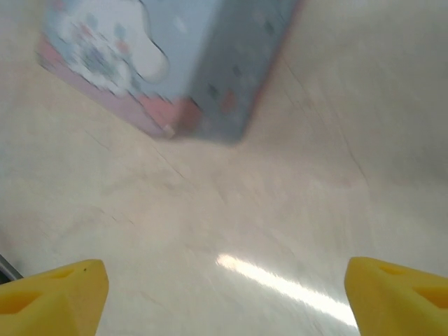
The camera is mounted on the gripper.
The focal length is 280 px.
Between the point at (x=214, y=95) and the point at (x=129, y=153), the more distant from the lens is the point at (x=129, y=153).
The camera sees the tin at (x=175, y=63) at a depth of 13.7 centimetres.
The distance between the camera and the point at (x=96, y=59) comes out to 17.8 centimetres.
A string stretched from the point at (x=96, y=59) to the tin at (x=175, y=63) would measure 7.4 centimetres.
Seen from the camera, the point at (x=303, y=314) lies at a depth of 17.3 centimetres.
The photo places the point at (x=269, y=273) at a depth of 18.7 centimetres.
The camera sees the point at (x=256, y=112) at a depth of 19.6 centimetres.
